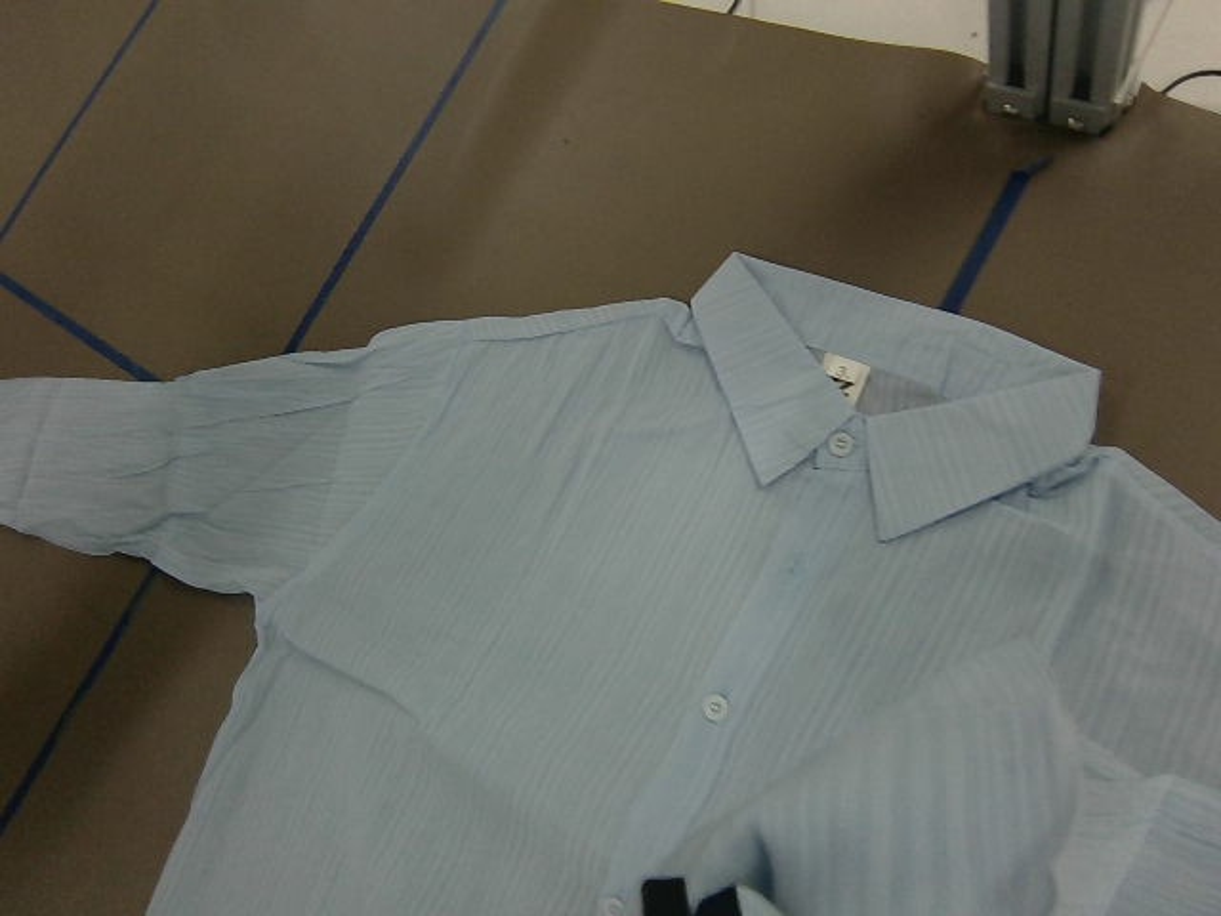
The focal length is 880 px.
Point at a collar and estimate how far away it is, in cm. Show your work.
Location: (1012, 420)
Endpoints: (713, 369), (1058, 467)
Span in pixels = sqrt((1058 - 713)^2 + (467 - 369)^2) = 359 px
Actual span: about 17.9 cm
Depth = focal length * actual span / span in pixels = 880 * 17.9 / 359 = 43.9 cm
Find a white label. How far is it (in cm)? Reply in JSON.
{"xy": [849, 373], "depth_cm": 46.5}
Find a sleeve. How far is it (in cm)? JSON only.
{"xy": [218, 476], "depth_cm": 61.2}
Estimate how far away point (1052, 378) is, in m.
0.421
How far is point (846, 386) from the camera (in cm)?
46.5
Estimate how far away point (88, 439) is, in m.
0.674
